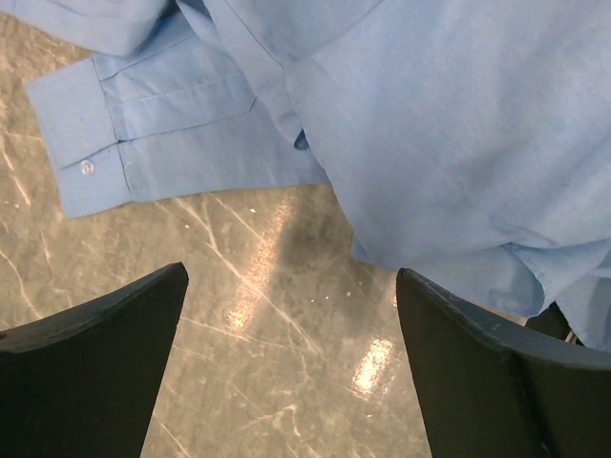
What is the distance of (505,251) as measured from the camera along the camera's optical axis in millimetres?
239

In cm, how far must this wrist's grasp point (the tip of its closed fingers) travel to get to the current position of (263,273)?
12.0

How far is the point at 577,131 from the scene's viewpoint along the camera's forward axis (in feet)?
0.619

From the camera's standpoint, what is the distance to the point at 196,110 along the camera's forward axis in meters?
0.262

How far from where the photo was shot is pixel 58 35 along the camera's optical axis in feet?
0.878

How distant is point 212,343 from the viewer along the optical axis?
0.272 m

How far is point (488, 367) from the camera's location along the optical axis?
0.245 ft

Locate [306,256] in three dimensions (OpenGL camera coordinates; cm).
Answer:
(0.2, -1.7, -26.3)

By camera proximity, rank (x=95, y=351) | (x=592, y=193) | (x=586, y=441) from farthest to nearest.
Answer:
(x=592, y=193) > (x=95, y=351) > (x=586, y=441)

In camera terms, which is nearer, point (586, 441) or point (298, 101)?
point (586, 441)

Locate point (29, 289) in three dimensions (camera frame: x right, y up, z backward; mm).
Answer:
(-211, -45, -284)

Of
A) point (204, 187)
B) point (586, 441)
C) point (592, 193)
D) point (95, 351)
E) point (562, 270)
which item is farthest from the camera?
point (204, 187)

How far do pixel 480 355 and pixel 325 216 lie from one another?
7.36 inches

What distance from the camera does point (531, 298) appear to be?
22.8 cm

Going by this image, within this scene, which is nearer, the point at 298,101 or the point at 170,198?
the point at 298,101

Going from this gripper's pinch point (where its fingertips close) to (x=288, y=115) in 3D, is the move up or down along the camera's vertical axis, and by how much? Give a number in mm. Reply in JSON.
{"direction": "up", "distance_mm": 89}

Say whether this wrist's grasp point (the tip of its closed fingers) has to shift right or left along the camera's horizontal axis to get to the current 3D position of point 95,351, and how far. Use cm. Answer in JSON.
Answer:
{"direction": "left", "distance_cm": 4.3}

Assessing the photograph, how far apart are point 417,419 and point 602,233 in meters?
0.168

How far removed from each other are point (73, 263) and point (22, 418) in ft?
0.804

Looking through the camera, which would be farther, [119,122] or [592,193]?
[119,122]

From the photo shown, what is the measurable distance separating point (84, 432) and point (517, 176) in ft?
0.714

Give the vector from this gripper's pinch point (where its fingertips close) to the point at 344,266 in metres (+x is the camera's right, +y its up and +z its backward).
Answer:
(0.034, -0.007, -0.112)

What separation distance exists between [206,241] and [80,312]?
0.175 metres

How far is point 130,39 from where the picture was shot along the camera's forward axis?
0.254 meters

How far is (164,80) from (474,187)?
0.217m

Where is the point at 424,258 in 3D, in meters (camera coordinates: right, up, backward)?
(0.073, -0.016, -0.227)

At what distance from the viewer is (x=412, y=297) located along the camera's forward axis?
0.417 ft
